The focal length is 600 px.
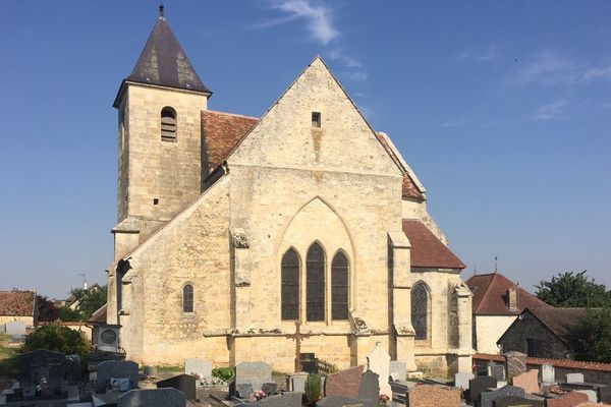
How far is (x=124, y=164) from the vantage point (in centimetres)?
2503

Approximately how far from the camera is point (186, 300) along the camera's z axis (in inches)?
795

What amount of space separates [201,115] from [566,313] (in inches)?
822

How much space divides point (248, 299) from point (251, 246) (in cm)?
189

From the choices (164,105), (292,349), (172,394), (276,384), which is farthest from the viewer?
(164,105)

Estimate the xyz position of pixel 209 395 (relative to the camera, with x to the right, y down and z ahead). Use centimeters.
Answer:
(-277, 553, 1734)

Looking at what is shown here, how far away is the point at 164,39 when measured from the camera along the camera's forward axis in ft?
87.1

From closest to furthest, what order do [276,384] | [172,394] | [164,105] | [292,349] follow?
[172,394]
[276,384]
[292,349]
[164,105]

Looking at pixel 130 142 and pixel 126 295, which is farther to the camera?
pixel 130 142

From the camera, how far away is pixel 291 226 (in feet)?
72.1

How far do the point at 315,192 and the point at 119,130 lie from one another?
10.0m

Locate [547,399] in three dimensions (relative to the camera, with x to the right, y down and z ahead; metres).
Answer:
(6.09, 4.94, 15.16)

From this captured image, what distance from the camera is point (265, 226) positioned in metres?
21.5

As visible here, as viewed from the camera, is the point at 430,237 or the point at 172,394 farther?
the point at 430,237

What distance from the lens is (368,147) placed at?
23438mm

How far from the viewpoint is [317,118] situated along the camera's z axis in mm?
22797

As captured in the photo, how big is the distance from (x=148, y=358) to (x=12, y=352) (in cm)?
734

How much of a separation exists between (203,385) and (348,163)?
31.9 feet

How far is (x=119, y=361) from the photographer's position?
1662 cm

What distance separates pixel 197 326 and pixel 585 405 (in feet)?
39.2

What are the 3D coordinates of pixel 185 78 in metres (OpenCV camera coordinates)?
(-5.11, -5.32, 25.69)

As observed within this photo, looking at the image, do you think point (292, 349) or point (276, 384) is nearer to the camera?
point (276, 384)

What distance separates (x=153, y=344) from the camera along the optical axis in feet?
63.8
